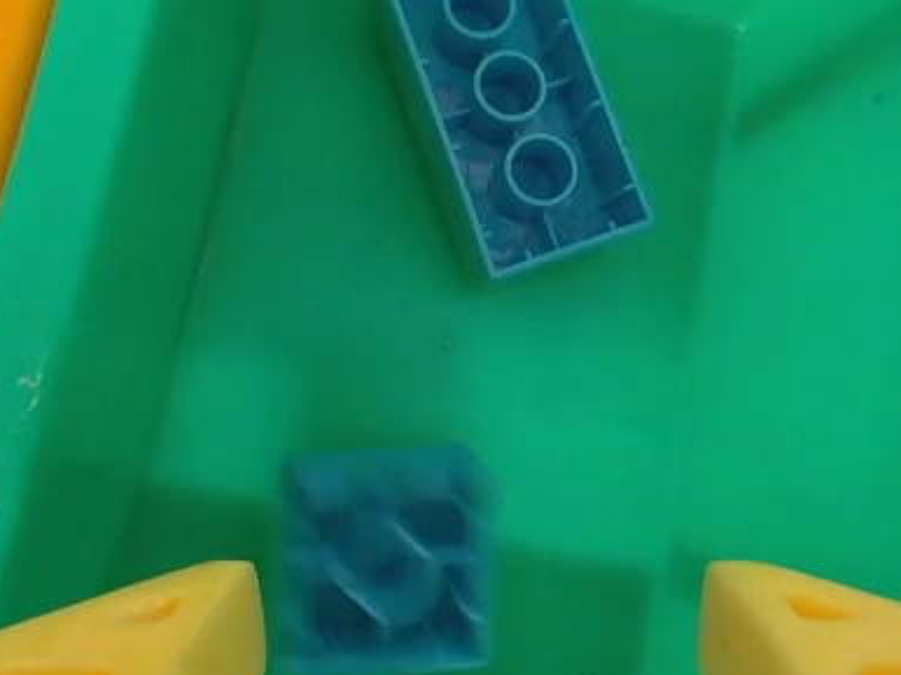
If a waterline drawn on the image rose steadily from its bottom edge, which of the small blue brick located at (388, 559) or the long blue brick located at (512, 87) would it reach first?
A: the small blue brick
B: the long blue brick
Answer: A
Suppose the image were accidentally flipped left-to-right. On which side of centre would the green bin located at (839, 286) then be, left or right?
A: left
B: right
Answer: A
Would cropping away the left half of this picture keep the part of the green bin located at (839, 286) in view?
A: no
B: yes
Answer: B
